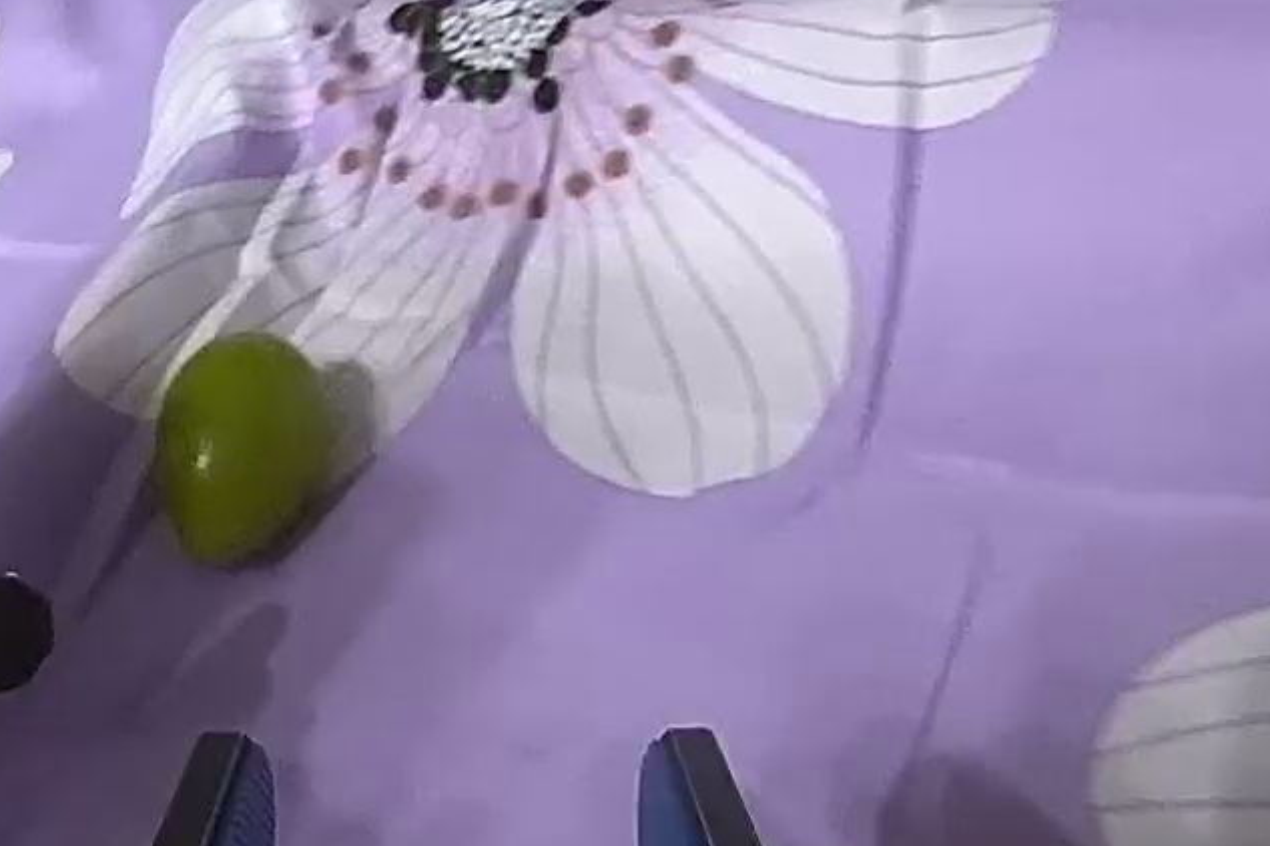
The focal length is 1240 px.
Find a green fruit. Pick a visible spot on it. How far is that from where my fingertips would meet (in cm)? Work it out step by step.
Where the fingertips would meet: pixel (477, 791), depth ≈ 12.9 cm
Green fruit: pixel (243, 413), depth ≈ 21.8 cm
Ahead = object depth - fingertip depth = 21.8 - 12.9 = 8.9 cm
Right of the fingertips ≈ -4.1 cm
Down from the fingertips ≈ -4.3 cm
Total distance = √(ahead² + right² + down²) = √(8.9² + (-4.1)² + (-4.3)²) = 10.7 cm
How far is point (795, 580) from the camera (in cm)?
18.3
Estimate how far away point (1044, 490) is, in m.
0.173
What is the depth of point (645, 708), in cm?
17.9
